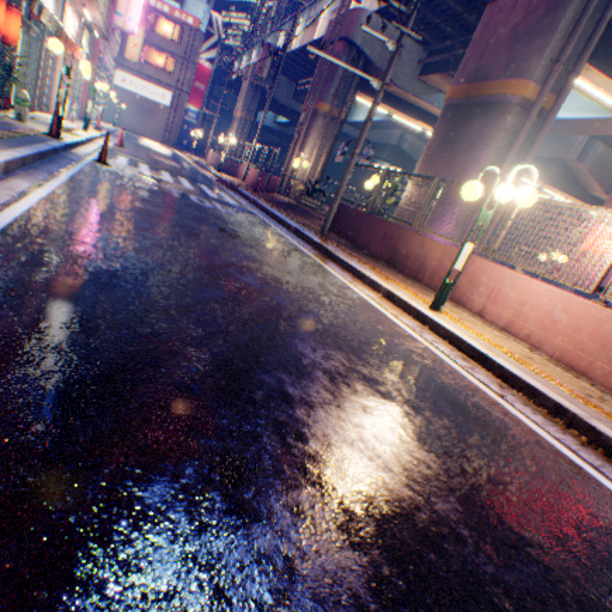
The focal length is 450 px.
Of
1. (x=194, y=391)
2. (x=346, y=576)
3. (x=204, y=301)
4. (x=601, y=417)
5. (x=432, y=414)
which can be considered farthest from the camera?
(x=601, y=417)

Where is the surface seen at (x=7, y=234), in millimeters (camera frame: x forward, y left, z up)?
(3870, 2697, 639)

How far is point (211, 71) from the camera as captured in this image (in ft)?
179

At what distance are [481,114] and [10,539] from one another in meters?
14.4

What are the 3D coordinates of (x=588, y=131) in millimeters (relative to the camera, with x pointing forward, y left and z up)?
(24046, -12986, 7899)

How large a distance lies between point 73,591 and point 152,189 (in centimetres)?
1087

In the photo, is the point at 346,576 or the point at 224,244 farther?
the point at 224,244

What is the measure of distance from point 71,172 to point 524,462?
8.88 meters

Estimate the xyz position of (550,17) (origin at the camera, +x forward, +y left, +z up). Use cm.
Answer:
(1222, -558, 659)

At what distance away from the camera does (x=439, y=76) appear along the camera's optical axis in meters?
24.0

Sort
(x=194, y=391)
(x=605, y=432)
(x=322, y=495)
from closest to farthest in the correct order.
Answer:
(x=322, y=495), (x=194, y=391), (x=605, y=432)

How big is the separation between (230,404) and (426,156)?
14017 millimetres

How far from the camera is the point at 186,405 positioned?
7.78ft

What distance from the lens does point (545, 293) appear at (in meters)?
7.92

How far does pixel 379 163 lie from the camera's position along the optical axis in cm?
7343

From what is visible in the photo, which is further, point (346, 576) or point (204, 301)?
point (204, 301)

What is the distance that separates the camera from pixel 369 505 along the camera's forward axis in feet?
7.18

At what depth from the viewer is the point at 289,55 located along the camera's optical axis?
36.7m

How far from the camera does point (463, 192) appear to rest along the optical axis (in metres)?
7.15

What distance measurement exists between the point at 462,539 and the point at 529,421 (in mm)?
2836

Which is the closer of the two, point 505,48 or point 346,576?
point 346,576

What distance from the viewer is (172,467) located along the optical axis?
1849 millimetres

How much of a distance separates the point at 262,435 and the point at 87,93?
32066mm
